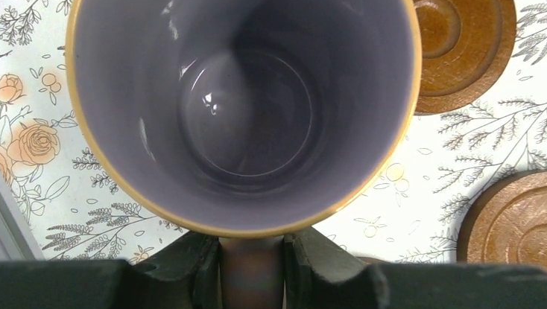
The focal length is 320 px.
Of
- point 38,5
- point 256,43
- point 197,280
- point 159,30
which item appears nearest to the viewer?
point 197,280

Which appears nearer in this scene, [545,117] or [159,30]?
[159,30]

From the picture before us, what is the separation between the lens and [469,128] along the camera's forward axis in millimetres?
217

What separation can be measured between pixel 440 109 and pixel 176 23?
0.552ft

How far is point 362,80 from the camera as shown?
10.7 centimetres

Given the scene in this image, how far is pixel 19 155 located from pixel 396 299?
0.798ft

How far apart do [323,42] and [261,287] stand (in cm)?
9.1

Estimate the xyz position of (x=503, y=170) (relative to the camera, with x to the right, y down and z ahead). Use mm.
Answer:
(154, 11, 218)

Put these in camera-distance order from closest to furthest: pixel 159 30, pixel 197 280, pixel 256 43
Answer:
pixel 197 280
pixel 159 30
pixel 256 43

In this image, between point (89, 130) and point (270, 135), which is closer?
point (89, 130)

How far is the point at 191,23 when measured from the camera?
0.128 m

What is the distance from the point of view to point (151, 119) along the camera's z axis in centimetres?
12.2

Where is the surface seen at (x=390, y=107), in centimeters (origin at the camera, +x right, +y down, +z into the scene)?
(3.2, -1.3, 8.8)

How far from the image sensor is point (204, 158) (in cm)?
15.7

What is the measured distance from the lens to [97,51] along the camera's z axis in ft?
0.286

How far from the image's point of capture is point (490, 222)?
8.09 inches

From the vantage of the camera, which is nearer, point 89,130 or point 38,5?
point 89,130

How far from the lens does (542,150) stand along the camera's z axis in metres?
0.220

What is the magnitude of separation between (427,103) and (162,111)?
0.163 m

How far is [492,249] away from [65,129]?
11.28 inches

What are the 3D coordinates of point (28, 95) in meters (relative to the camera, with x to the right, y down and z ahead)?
(-0.157, -0.038, 0.200)

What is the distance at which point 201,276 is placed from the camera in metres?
0.065
